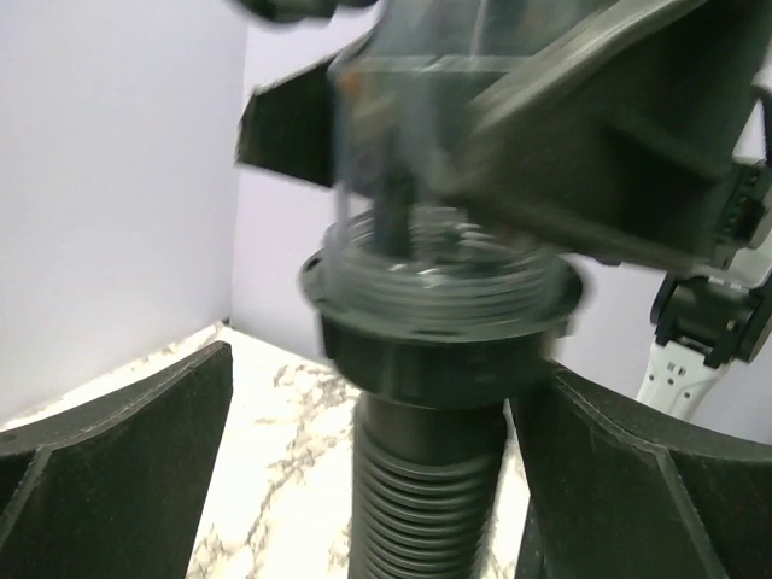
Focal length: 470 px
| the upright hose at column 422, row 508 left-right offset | right 0.014 m |
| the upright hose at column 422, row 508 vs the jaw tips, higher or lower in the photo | lower |
